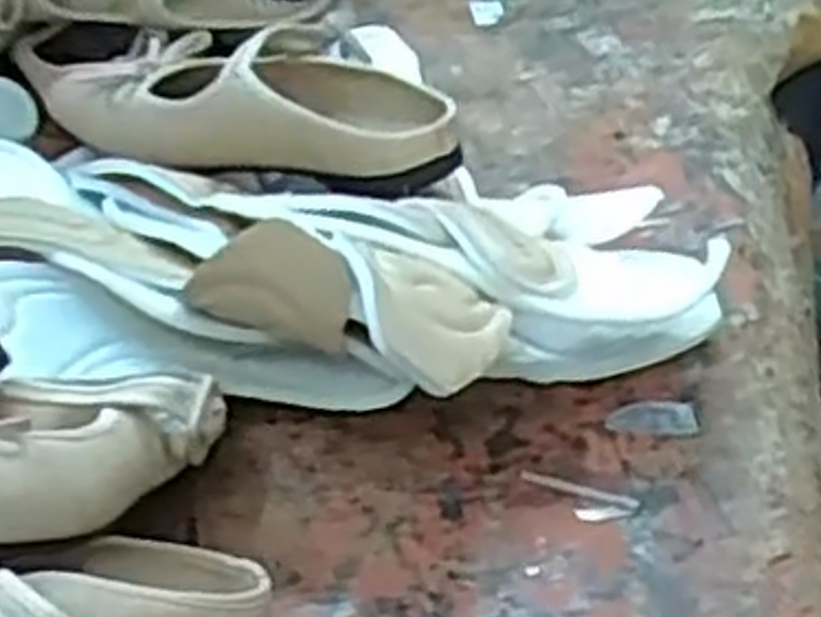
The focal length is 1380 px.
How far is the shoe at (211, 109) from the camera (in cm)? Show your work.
Edge pixels: (22, 76), (459, 126)
True span parallel to the image plane ≈ 22.6 cm
Apparent span = √((459 - 22)² + (126 - 76)²) = 440 px
Depth = focal length × true span / apparent span = 1380 × 22.6 / 440 = 70.9 cm
